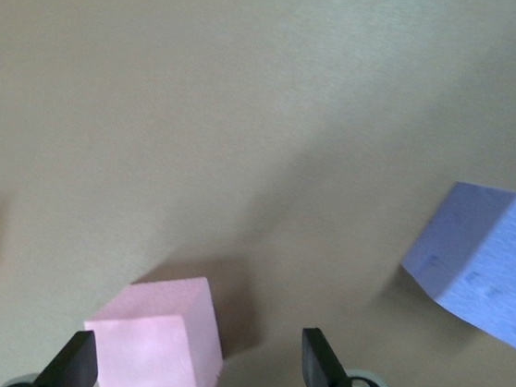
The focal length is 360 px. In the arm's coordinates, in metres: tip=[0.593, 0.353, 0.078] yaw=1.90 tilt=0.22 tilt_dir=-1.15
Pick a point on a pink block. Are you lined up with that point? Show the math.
Pink block: at (159, 355)
Going straight down, the gripper lands at: (231, 278)
Gap right in the image ≈ -0.027 m
Gap up in the image ≈ -0.021 m
Image right, in the arm's axes = (cos(yaw), sin(yaw)) = (cos(1.90), sin(1.90)) = (-0.323, 0.946)
Image up, in the arm's axes = (-sin(yaw), cos(yaw)) = (-0.946, -0.323)
Move = gap right × image right + gap up × image up = -0.027 × (-0.323, 0.946) + (-0.021) × (-0.946, -0.323) = (0.029, -0.019) m
New position = tip + move = (0.593, 0.353) + (0.029, -0.019) = (0.622, 0.334) m
Length of the move = √(0.029² + (-0.019)²) = 0.035 m
Lined up (within 0.02 m)? 0.035 ≥ 0.02, so no
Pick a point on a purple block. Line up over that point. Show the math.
Purple block: at (463, 258)
Going straight down, the gripper lands at: (231, 278)
Gap right in the image ≈ 0.121 m
Gap up in the image ≈ 0.032 m
Image right, in the arm's axes = (cos(yaw), sin(yaw)) = (cos(1.90), sin(1.90)) = (-0.323, 0.946)
Image up, in the arm's axes = (-sin(yaw), cos(yaw)) = (-0.946, -0.323)
Move = gap right × image right + gap up × image up = 0.121 × (-0.323, 0.946) + 0.032 × (-0.946, -0.323) = (-0.069, 0.104) m
New position = tip + move = (0.593, 0.353) + (-0.069, 0.104) = (0.524, 0.457) m
Length of the move = √((-0.069)² + 0.104²) = 0.125 m
Already lined up (within 0.02 m)? 0.125 ≥ 0.02, so no
